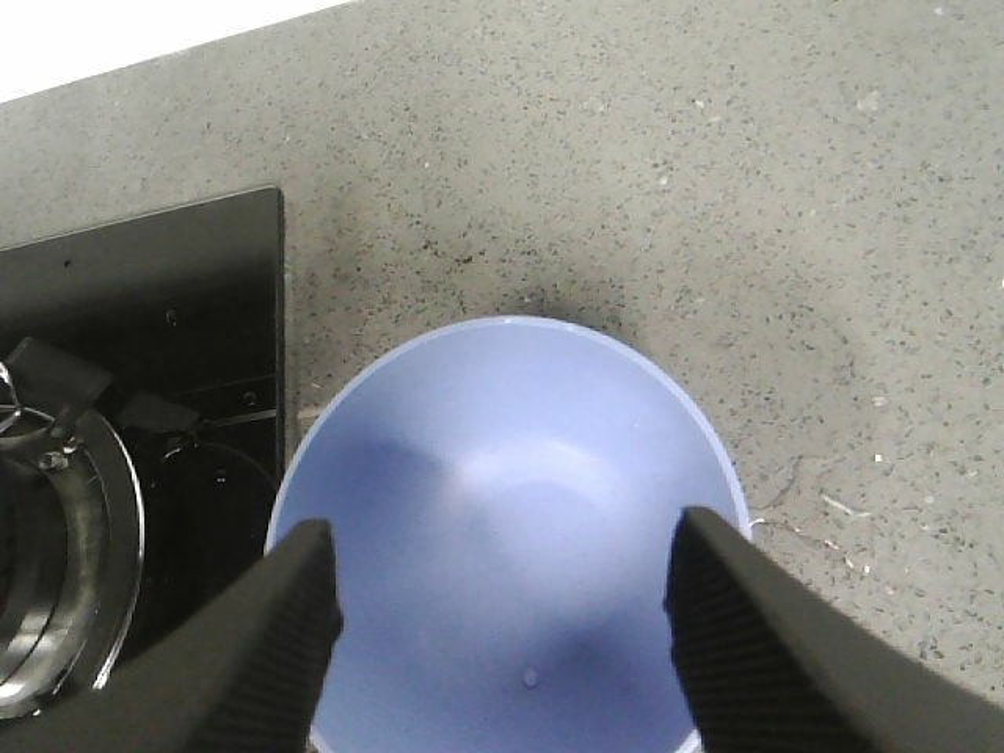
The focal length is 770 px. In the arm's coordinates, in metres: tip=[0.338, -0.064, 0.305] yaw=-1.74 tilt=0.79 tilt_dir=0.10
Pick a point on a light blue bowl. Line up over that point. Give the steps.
Light blue bowl: pixel (504, 474)
Where the gripper would land: (635, 627)
Error right in the image ~ -0.048 m
Error up in the image ~ 0.059 m
Image right, in the arm's axes = (cos(yaw), sin(yaw)) = (cos(-1.74), sin(-1.74)) = (-0.168, -0.986)
Image up, in the arm's axes = (-sin(yaw), cos(yaw)) = (0.986, -0.168)
Move = error right * image right + error up * image up = -0.048 * (-0.168, -0.986) + 0.059 * (0.986, -0.168) = (0.066, 0.037) m
Target = tip + move = (0.338, -0.064) + (0.066, 0.037) = (0.404, -0.027) m
Distance to move = sqrt(0.066**2 + 0.037**2) = 0.076 m
Lined up before the move (within 0.02 m)? 0.076 >= 0.02, so no
